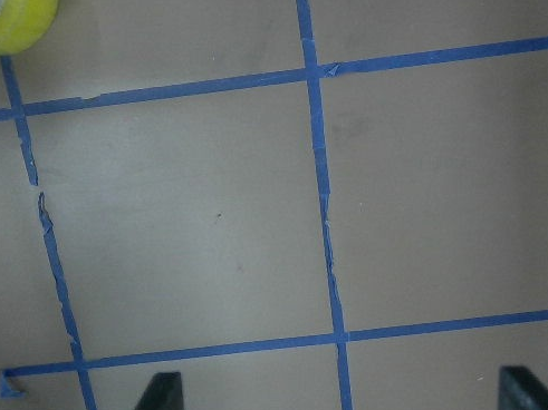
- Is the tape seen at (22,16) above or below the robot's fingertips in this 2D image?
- The tape seen at (22,16) appears above the robot's fingertips in the 2D image.
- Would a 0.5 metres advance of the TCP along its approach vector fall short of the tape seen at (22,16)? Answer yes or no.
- no
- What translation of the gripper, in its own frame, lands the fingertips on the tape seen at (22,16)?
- Go 0.211 metres left, 0.161 metres up and 0.230 metres forward.
